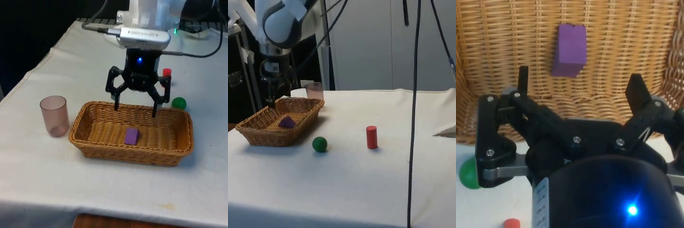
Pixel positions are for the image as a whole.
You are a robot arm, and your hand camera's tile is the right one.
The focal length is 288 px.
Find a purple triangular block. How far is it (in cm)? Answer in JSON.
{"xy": [570, 50], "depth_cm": 29.8}
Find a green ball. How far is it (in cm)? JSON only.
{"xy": [468, 174], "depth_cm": 37.9}
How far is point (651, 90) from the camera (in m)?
0.362
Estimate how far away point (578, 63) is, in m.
0.295
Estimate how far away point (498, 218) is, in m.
0.483
